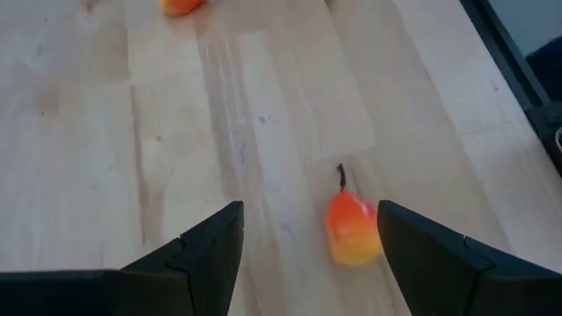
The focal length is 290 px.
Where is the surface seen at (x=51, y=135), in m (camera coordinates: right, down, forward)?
(-0.144, -0.016, 0.174)

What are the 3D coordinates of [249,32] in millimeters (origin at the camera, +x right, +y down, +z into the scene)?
(-23, -88, 194)

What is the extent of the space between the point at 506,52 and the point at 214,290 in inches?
8.56

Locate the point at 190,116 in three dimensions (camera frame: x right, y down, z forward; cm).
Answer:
(-5.7, -2.7, 17.5)

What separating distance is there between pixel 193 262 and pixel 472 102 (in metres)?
0.180

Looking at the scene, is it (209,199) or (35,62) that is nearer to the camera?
(209,199)

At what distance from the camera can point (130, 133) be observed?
6.79 inches

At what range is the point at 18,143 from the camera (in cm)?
17.4

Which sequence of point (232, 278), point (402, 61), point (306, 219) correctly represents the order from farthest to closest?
point (402, 61) > point (306, 219) > point (232, 278)

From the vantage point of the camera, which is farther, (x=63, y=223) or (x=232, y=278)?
(x=63, y=223)

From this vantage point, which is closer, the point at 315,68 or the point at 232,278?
the point at 232,278

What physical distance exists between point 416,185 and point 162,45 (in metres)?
0.185

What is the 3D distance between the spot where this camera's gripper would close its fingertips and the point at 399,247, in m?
0.035

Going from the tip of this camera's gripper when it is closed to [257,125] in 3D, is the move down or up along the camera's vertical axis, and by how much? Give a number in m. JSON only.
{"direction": "up", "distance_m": 0.040}

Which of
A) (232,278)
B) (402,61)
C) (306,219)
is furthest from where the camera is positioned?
(402,61)

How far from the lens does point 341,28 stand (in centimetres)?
19.2

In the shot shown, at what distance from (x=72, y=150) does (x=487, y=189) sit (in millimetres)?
239

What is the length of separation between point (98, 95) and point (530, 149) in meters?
0.261

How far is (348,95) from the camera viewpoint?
175mm

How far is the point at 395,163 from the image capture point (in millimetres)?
158

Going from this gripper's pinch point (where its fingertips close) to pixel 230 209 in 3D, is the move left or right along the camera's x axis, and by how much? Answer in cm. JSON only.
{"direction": "left", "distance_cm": 2.8}

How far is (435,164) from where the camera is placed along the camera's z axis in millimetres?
157

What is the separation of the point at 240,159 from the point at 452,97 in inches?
5.22

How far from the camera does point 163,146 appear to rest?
0.169 metres

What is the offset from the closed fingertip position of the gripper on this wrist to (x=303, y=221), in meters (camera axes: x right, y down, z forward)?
(0.001, 0.013, 0.041)

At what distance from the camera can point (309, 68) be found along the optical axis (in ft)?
0.599

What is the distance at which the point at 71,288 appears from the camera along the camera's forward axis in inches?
1.40
